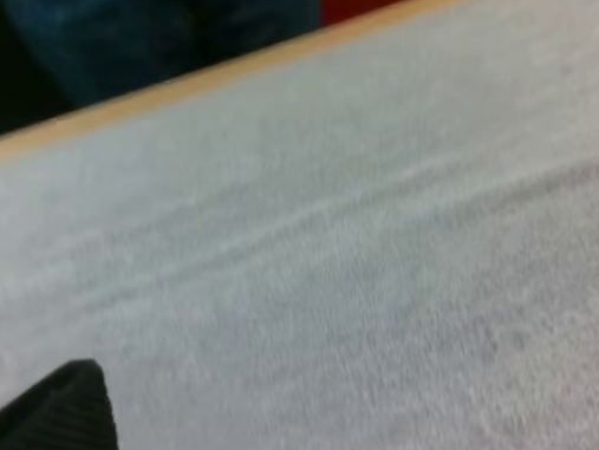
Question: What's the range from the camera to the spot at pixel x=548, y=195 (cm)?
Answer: The depth is 42.1 centimetres.

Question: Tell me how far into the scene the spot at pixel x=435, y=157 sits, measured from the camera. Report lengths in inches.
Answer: The camera is 18.1 inches from the spot at pixel x=435, y=157.

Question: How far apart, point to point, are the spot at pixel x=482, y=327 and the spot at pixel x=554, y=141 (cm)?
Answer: About 15.1 centimetres.

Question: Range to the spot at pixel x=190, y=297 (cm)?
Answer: It's 41.8 centimetres away.

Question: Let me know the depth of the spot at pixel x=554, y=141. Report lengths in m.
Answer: Maybe 0.451 metres.

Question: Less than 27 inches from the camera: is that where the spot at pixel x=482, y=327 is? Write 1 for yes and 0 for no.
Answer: 1

